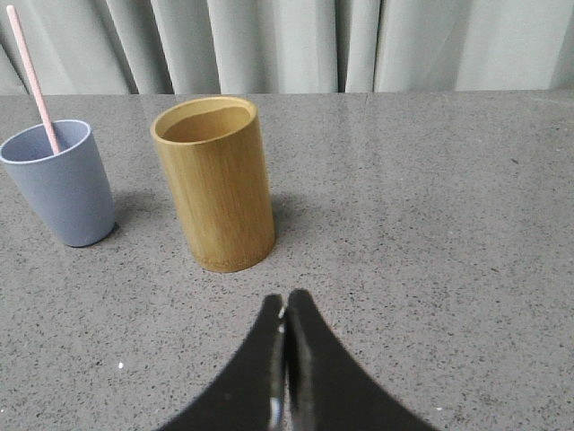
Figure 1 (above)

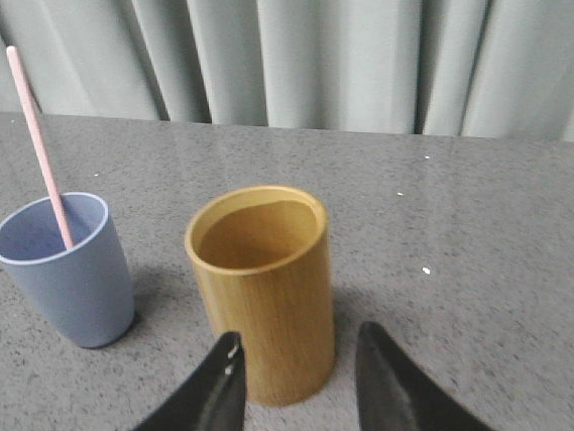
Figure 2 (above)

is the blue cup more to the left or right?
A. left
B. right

A

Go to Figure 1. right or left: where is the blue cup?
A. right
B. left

B

